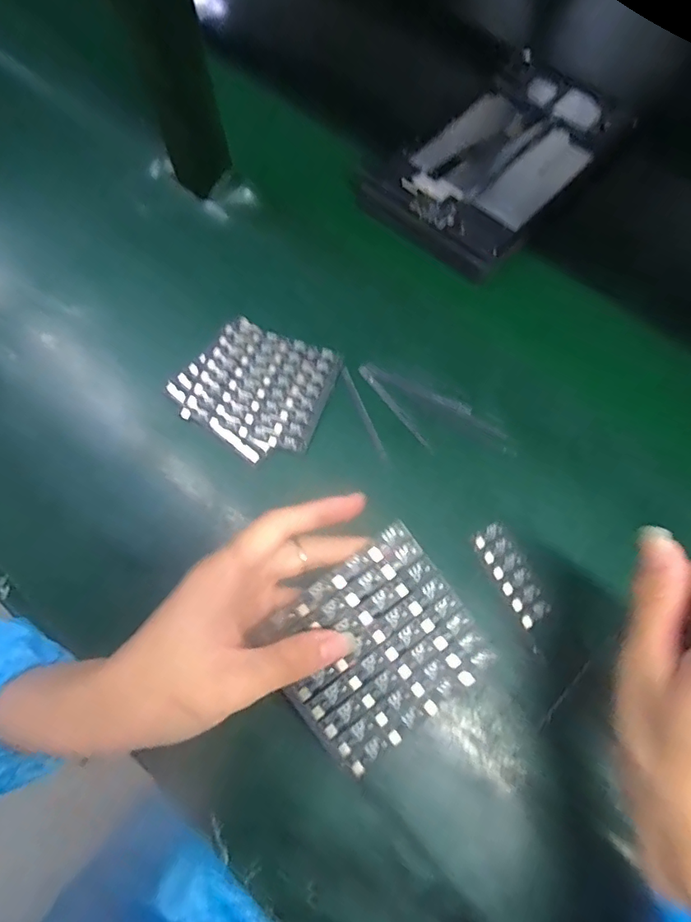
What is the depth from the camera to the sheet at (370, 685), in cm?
27.8
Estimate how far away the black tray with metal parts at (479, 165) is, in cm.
48.1
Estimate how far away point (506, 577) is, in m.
0.352
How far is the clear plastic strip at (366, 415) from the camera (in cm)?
40.5
